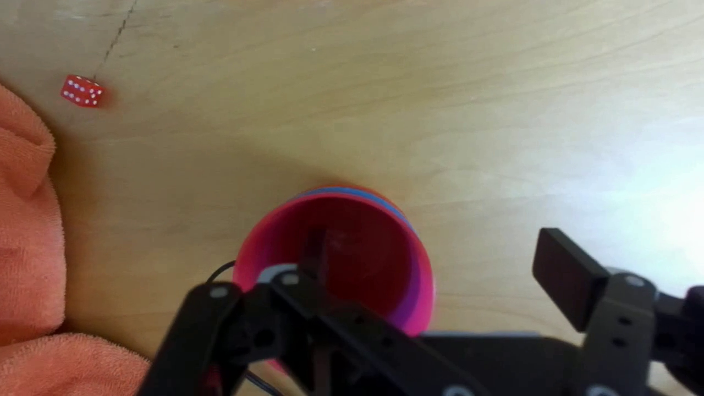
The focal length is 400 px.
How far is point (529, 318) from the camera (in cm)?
27.5
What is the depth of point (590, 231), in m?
0.264
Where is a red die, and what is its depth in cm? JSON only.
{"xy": [82, 91], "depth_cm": 25.2}
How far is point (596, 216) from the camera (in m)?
0.263
